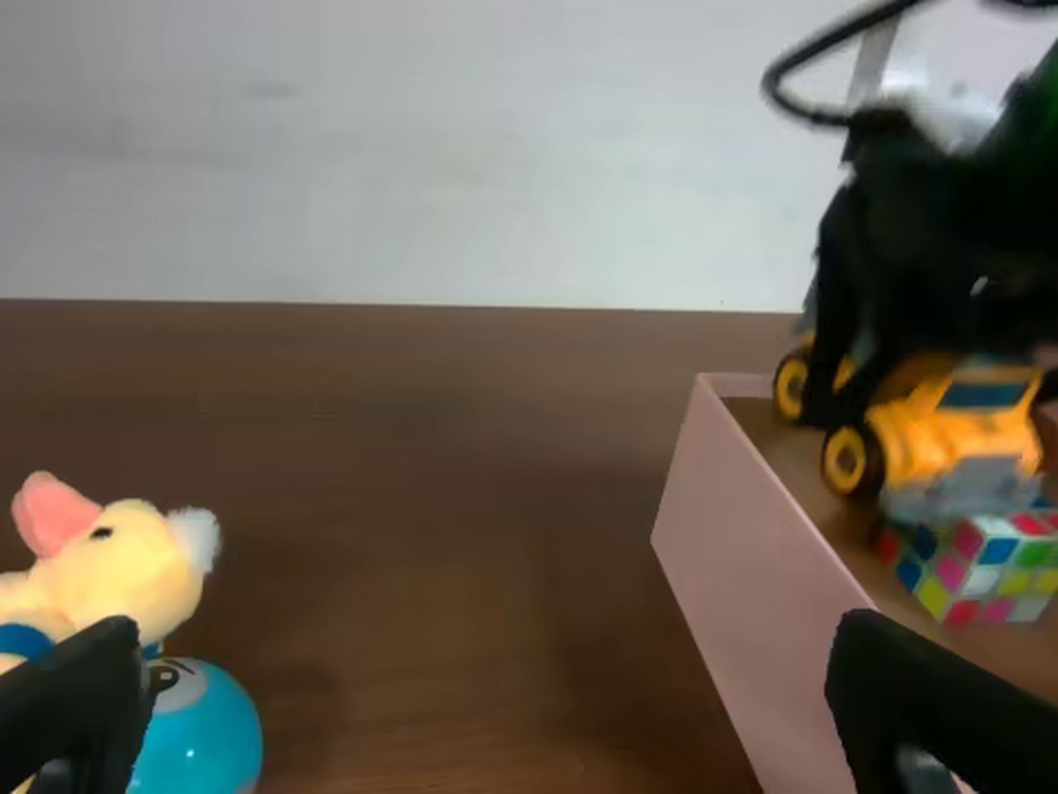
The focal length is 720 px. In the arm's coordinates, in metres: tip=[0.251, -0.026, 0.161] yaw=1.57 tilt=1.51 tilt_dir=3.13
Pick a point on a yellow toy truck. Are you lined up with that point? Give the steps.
Yellow toy truck: at (920, 415)
Going straight down, the gripper lands: below the image
Gap right in the image ≈ 0.173 m
Gap up in the image ≈ 0.174 m
Image right, in the arm's axes = (cos(yaw), sin(yaw)) = (cos(1.57), sin(1.57)) = (0.001, 1.000)
Image up, in the arm's axes = (-sin(yaw), cos(yaw)) = (-1.000, 0.001)
Move = gap right × image right + gap up × image up = 0.173 × (0.001, 1.000) + 0.174 × (-1.000, 0.001) = (-0.174, 0.173) m
Target = tip + move = (0.251, -0.026) + (-0.174, 0.173) = (0.077, 0.147) m
Length of the move = √((-0.174)² + 0.173²) = 0.245 m
Lined up (within 0.02 m)? 0.245 ≥ 0.02, so no
